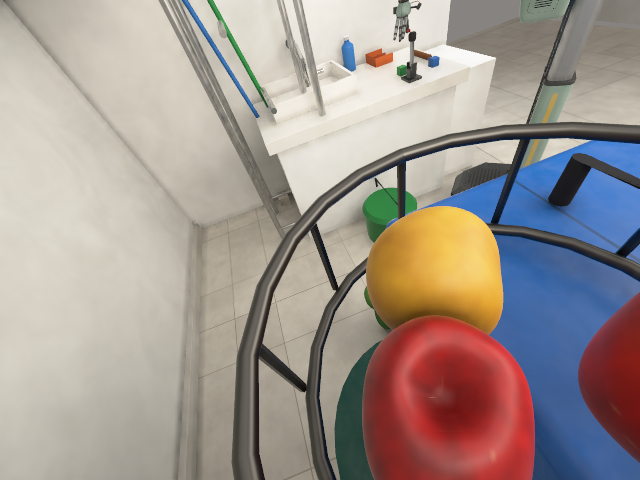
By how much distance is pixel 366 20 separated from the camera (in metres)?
1.911

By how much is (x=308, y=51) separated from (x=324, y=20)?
29.05 inches

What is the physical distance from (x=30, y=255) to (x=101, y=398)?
63.9 cm

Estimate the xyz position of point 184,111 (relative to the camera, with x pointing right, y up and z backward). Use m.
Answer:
(-1.015, 0.962, -1.959)

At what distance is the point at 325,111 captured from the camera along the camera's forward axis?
1612 millimetres

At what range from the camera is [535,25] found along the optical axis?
4191mm

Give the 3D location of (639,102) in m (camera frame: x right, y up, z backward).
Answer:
(2.961, 1.274, -2.424)

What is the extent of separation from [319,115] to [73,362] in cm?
168.9

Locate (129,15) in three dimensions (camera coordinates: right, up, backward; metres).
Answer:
(-1.129, 1.331, -1.551)

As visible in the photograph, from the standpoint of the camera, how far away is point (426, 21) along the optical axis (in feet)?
6.659

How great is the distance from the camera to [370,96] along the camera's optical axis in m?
1.643

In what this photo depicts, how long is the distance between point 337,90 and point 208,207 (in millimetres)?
1623

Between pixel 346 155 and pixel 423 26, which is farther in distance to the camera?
pixel 423 26

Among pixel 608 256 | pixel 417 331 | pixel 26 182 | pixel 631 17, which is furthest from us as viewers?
pixel 631 17

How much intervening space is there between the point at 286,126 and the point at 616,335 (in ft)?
5.618

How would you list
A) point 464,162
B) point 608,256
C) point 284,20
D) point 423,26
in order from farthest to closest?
point 464,162, point 423,26, point 284,20, point 608,256

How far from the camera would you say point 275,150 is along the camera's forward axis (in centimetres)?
159.0

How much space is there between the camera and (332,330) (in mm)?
1678

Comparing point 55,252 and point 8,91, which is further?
point 8,91

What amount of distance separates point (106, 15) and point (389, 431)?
2.355 metres

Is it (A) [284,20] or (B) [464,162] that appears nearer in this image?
(A) [284,20]

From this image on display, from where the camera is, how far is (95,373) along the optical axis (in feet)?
3.590

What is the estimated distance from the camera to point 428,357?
155mm
